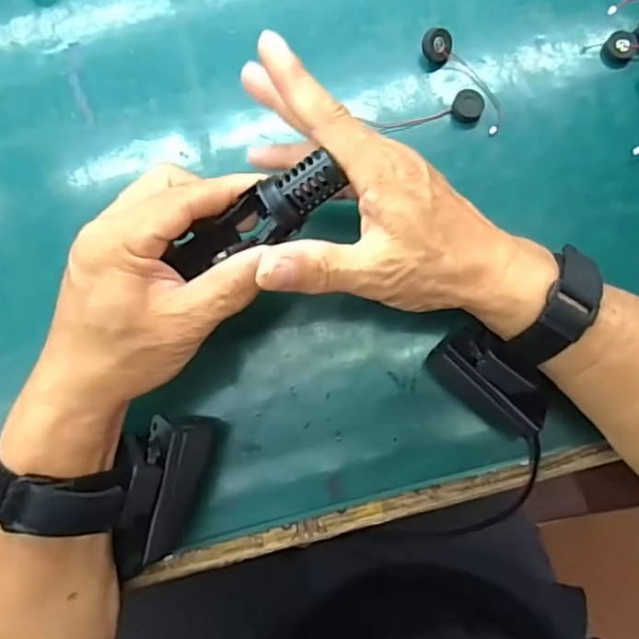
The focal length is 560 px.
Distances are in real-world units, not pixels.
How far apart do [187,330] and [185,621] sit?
1.186ft

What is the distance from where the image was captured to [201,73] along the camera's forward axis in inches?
14.66

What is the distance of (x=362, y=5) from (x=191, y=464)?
1.043 ft

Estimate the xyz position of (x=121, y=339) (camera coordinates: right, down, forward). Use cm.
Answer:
(-8.8, 0.7, 26.4)

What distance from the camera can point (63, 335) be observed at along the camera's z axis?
0.271m

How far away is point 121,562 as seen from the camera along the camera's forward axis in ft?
1.103

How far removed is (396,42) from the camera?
0.363 metres

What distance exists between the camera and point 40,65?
14.96 inches

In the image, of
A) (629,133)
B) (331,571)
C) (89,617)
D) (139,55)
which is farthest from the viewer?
(331,571)

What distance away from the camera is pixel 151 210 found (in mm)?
265

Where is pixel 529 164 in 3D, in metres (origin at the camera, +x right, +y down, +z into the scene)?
(0.141, -0.104, 0.348)

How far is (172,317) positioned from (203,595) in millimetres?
361

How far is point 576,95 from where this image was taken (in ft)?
1.147

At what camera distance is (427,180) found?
25.9 centimetres

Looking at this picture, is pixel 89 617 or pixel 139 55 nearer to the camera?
pixel 89 617

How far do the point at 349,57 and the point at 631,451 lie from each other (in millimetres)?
301

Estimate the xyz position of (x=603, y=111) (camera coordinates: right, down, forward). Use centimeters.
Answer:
(19.4, -14.2, 34.8)

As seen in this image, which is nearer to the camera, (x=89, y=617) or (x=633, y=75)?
(x=89, y=617)

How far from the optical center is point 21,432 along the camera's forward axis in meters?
0.276

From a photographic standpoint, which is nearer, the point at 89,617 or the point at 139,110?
the point at 89,617

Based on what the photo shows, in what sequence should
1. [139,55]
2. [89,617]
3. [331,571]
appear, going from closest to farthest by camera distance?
[89,617] < [139,55] < [331,571]

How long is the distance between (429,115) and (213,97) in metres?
0.147

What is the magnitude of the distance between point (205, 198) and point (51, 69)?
0.199 meters
